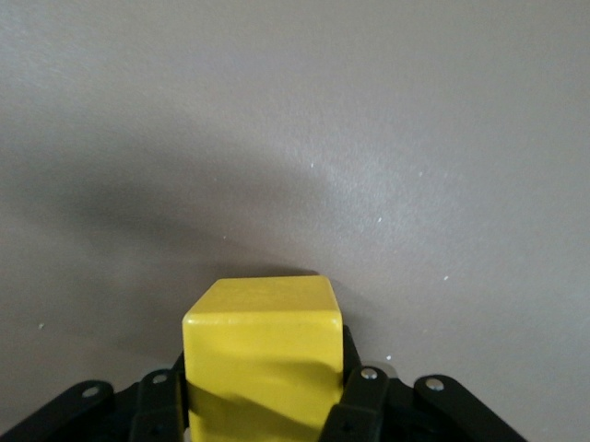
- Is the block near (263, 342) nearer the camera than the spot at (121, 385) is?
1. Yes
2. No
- 1. Yes
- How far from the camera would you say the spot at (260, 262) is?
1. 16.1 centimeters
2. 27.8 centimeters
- 1. 16.1 centimeters
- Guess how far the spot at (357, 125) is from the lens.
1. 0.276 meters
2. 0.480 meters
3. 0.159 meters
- 3. 0.159 meters
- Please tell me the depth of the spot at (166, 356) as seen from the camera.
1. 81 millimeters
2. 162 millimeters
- 2. 162 millimeters
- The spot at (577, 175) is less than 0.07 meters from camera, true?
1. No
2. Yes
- 1. No
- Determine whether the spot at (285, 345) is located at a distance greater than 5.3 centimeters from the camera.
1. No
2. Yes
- 2. Yes
